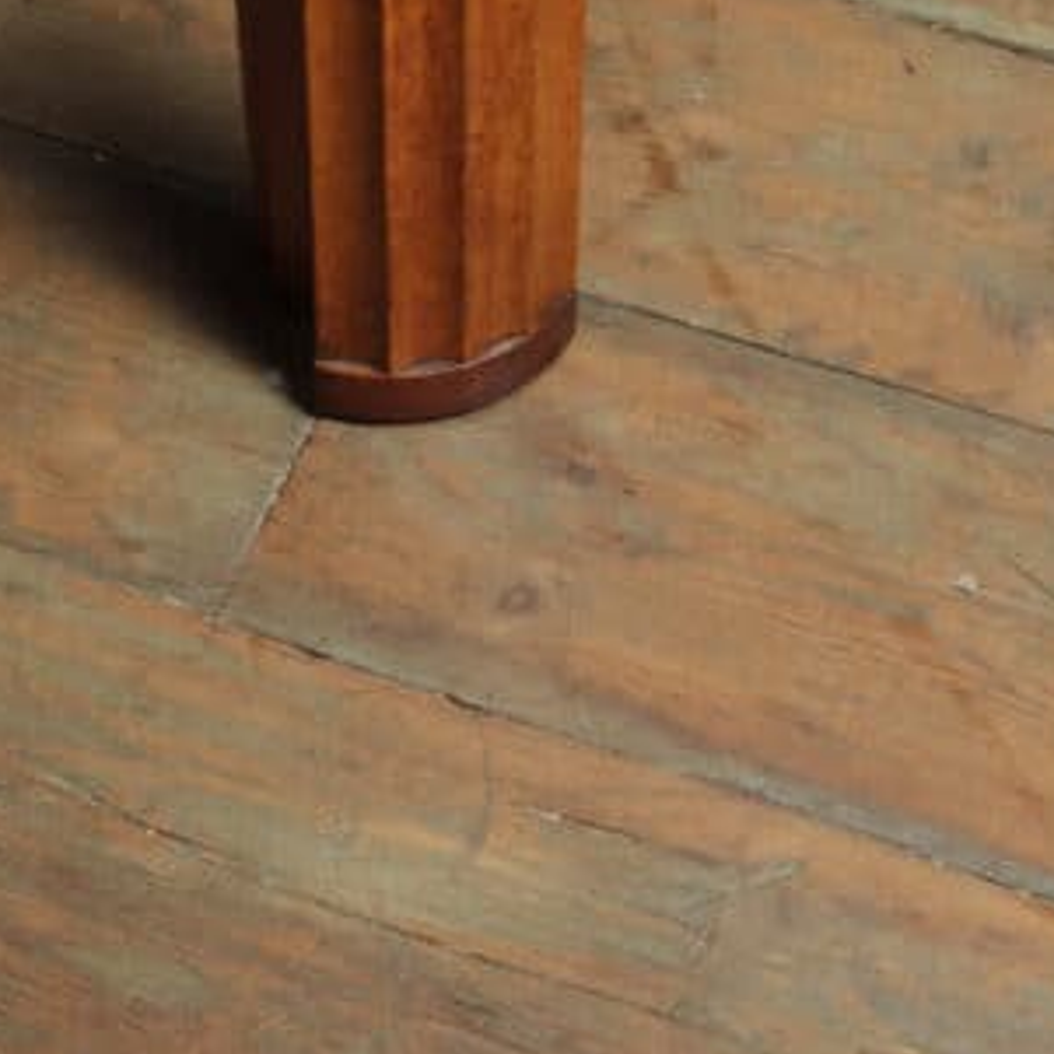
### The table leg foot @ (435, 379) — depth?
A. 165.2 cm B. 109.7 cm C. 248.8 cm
C.

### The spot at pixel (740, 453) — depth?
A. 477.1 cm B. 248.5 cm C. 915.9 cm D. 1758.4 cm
B.

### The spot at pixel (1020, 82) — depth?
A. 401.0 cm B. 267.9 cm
B.

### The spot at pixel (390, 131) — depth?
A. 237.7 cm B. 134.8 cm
A.

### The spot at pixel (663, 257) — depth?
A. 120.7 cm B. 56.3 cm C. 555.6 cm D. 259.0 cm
D.

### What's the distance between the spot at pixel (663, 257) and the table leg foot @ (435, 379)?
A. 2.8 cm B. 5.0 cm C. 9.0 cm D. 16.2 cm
D.

